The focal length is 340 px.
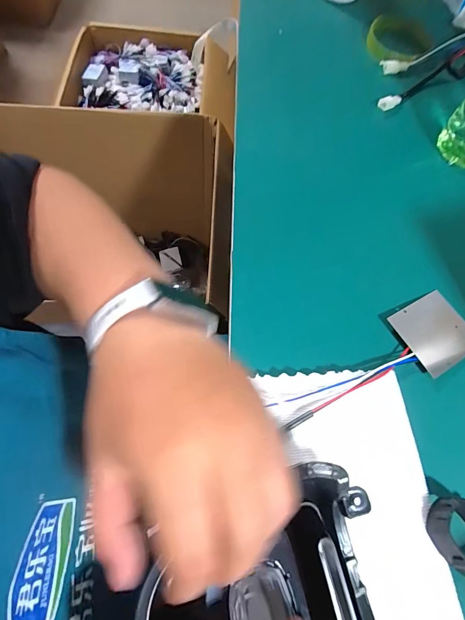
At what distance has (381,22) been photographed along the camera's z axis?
48.5 cm

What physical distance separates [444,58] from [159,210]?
2.359 feet

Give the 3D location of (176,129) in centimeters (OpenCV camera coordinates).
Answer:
(-12.2, -39.6, 75.1)

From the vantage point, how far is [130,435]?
132 mm

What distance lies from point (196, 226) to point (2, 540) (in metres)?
0.909

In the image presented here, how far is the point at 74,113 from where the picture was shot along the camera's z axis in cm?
72.3

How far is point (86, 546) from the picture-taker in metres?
0.215

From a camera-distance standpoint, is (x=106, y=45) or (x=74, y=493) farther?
(x=106, y=45)

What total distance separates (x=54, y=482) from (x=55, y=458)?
13mm

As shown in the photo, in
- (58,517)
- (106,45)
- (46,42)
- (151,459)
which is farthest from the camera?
(46,42)

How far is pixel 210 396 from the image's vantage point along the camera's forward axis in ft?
0.484

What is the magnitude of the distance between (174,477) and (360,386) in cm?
18.6

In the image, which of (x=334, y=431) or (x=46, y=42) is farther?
(x=46, y=42)

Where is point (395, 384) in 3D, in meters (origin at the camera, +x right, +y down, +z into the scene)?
(0.133, 0.061, 0.279)

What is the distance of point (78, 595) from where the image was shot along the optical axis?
7.94 inches

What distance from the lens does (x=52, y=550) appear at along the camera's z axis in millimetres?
192

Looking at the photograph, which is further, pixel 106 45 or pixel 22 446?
pixel 106 45

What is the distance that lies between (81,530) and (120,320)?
0.142 m

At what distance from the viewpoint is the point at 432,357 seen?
0.290m

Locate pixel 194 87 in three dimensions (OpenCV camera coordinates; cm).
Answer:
(-13.1, -77.3, 118.5)

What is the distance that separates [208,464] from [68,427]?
0.119 meters

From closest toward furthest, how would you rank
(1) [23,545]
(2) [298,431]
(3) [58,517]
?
(1) [23,545] → (3) [58,517] → (2) [298,431]

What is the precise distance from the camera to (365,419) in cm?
26.1
